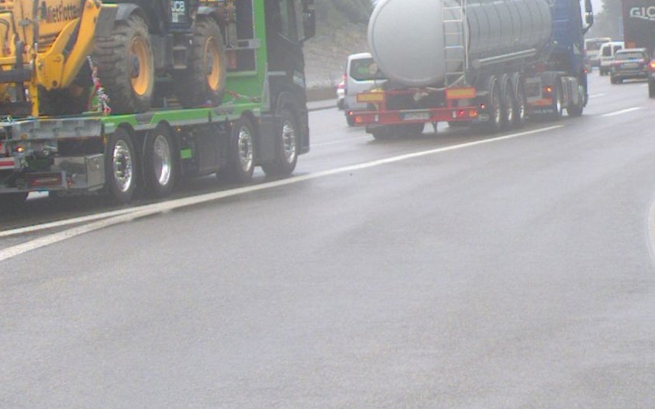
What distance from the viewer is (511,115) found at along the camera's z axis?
172 ft

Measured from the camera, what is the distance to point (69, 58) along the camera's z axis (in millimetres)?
31446

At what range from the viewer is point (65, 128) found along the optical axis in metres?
29.0

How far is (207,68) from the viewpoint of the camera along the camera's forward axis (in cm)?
3415

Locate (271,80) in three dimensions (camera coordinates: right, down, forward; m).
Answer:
(-0.76, -1.67, 36.65)

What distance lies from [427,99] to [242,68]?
1914cm

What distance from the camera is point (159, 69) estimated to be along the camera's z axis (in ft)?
106

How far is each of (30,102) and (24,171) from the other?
2251 mm

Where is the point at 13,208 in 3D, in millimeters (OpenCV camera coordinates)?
(-3573, 46, 30982)

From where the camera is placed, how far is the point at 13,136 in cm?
2864

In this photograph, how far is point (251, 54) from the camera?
3660 centimetres

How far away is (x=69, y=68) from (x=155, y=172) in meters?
1.56

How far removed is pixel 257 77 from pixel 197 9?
11.2 feet

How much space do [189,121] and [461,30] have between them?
2000cm

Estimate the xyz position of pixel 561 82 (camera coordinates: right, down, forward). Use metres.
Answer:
(5.04, -2.60, 58.07)

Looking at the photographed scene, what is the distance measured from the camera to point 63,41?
3233cm

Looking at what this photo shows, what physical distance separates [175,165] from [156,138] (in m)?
1.65

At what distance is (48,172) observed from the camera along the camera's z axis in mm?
29642
